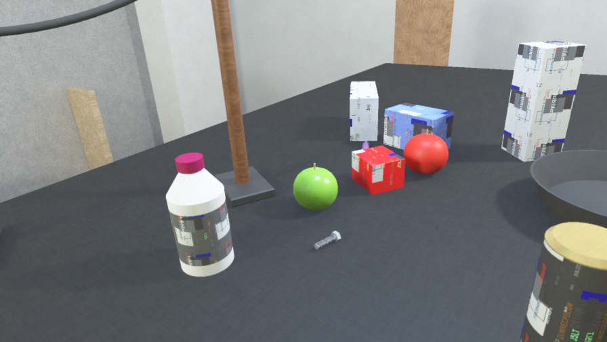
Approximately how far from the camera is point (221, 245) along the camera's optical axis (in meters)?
0.46

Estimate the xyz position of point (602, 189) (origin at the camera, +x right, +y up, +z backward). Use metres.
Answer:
(0.452, -0.028, -0.592)

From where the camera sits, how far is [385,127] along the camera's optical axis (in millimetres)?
809

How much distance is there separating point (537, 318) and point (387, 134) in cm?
55.2

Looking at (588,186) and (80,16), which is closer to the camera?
(80,16)

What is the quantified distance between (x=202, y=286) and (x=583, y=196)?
55.0 cm

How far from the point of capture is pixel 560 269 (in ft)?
0.86

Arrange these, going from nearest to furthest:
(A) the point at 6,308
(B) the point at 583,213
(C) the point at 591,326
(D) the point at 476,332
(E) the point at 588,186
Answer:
1. (C) the point at 591,326
2. (D) the point at 476,332
3. (A) the point at 6,308
4. (B) the point at 583,213
5. (E) the point at 588,186

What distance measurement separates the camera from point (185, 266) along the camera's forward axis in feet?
1.52

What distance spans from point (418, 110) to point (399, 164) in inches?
7.92

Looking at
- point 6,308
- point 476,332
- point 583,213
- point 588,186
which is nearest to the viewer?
point 476,332

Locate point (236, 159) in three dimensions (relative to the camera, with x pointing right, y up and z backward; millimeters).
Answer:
(-109, 19, -631)

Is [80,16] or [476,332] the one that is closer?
[476,332]

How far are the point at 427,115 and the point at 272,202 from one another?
34.8 centimetres

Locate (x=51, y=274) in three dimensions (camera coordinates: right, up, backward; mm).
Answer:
(-309, -126, -480)

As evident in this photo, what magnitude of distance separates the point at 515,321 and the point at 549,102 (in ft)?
1.46

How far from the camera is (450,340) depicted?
0.36m

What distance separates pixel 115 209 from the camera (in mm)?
625

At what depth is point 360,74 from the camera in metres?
1.54

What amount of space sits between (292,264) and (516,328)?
0.24 meters

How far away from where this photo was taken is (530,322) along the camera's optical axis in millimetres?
298

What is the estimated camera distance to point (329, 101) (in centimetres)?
117.6

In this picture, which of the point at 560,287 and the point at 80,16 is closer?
the point at 560,287
